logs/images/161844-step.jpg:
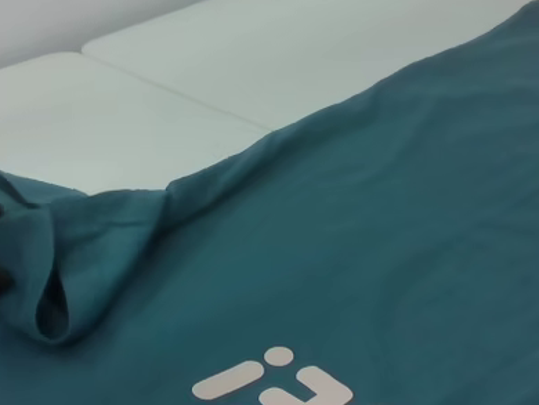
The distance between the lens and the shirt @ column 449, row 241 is 458 mm.
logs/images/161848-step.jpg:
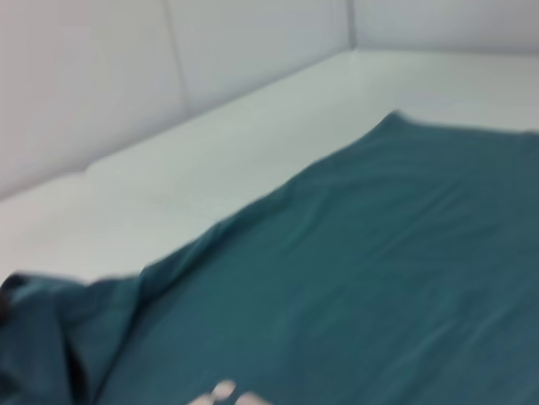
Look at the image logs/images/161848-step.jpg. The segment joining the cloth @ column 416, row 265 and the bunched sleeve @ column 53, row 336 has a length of 278 mm.
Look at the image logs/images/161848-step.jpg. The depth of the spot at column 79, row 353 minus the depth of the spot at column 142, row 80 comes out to -468 mm.
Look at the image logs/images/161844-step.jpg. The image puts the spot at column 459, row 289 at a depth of 421 mm.
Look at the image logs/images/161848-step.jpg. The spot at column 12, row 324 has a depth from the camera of 437 mm.
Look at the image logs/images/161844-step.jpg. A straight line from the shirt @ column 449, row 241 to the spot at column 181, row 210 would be 160 mm long.
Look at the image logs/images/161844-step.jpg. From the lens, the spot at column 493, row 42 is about 692 mm away.
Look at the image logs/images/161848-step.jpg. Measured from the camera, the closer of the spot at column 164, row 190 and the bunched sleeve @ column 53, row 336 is the bunched sleeve @ column 53, row 336.
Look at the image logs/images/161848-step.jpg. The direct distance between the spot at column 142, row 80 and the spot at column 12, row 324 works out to 551 mm.
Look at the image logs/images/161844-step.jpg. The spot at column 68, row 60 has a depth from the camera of 808 mm.
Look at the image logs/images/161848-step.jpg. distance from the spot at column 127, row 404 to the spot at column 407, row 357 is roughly 187 mm
